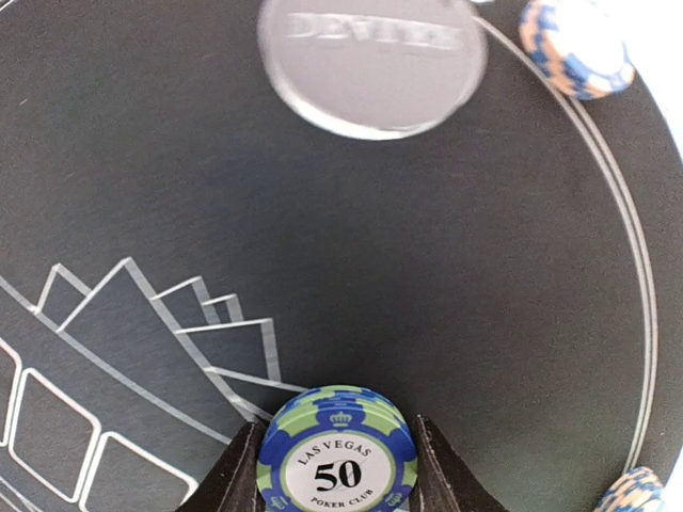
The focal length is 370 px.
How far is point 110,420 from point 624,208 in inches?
7.17

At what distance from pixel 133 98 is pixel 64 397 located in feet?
0.31

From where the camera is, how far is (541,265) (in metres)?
0.10

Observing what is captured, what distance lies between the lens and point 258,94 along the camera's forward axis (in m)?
0.09

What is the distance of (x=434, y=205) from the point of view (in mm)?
95

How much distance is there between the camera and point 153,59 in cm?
8.8

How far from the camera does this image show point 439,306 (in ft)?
0.31

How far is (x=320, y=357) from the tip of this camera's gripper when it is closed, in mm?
25

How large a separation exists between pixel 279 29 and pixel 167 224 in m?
0.06

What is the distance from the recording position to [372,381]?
0.10m

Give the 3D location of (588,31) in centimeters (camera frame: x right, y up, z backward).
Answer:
(8.1, 7.1, -8.3)

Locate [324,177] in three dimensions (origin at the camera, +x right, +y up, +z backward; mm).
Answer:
(-2, 19, -92)

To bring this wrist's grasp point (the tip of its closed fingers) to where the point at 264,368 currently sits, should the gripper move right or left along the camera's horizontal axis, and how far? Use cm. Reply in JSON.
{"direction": "left", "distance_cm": 1.9}

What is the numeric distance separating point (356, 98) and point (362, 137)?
0.01m

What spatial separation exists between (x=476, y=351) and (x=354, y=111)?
0.239 ft

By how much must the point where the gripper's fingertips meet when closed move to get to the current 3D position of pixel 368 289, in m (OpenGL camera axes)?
(0.008, 0.043, 0.000)

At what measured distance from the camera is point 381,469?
0.258 ft

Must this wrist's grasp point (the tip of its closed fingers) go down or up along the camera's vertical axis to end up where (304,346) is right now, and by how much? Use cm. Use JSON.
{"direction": "up", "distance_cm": 2.8}

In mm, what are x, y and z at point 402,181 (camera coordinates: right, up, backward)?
(18, 19, -94)

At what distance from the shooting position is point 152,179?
0.09 m

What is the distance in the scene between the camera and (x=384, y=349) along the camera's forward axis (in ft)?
0.31

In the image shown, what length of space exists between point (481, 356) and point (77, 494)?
14.6cm
